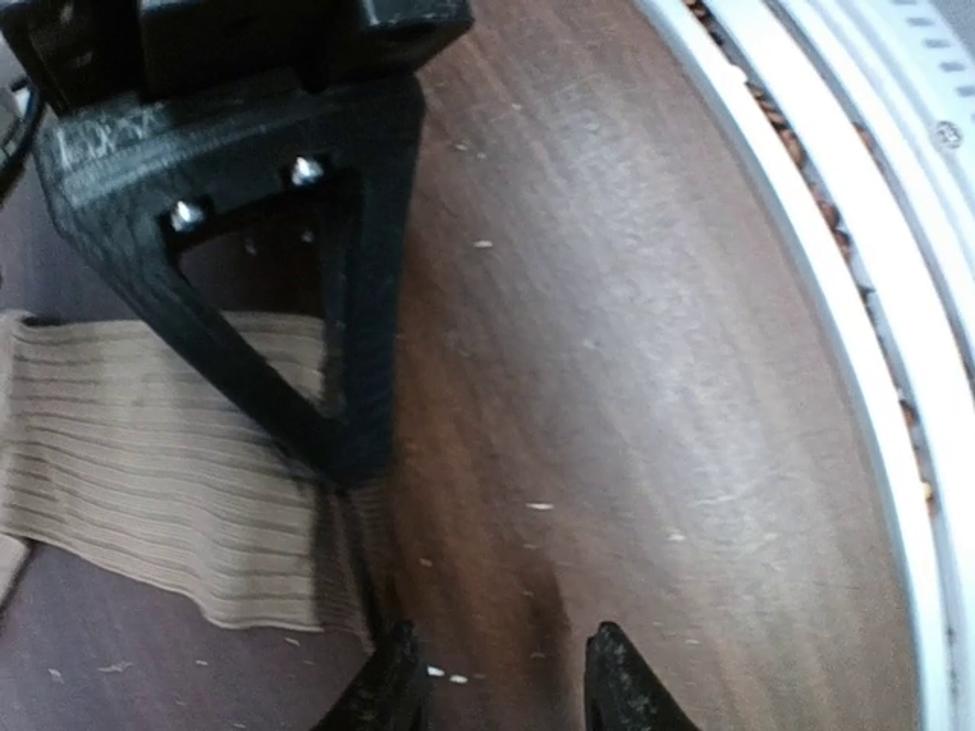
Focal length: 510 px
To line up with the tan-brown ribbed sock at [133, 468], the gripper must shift left.
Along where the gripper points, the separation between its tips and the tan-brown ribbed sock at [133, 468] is 4.0 cm.
